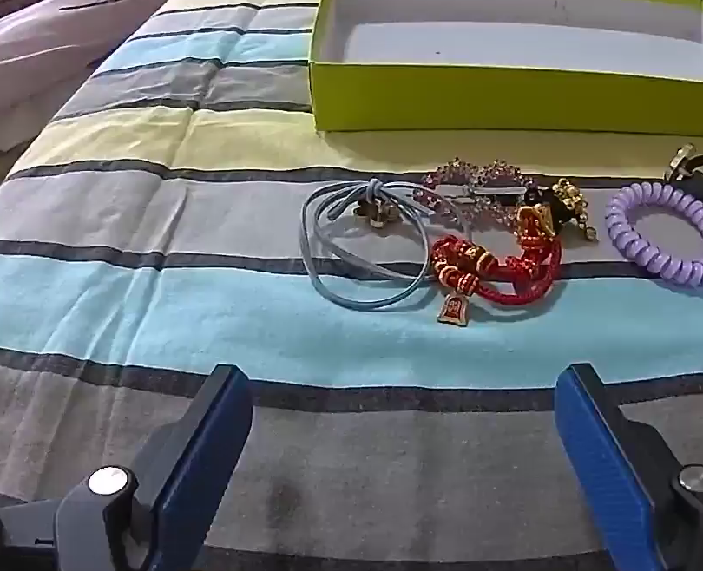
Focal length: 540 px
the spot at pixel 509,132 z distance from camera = 23.1cm
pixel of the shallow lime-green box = 553,98
